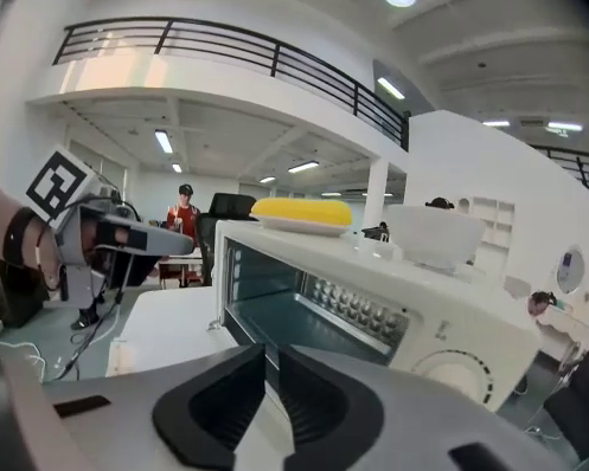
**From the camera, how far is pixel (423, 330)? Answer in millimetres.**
Around 93 mm

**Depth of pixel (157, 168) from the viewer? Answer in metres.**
Around 4.485 m

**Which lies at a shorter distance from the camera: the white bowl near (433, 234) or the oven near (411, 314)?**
The oven

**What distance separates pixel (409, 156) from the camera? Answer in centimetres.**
Around 343.7 cm

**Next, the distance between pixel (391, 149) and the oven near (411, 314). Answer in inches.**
Around 154.0 in

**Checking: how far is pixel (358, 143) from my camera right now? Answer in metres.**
Around 2.723 m

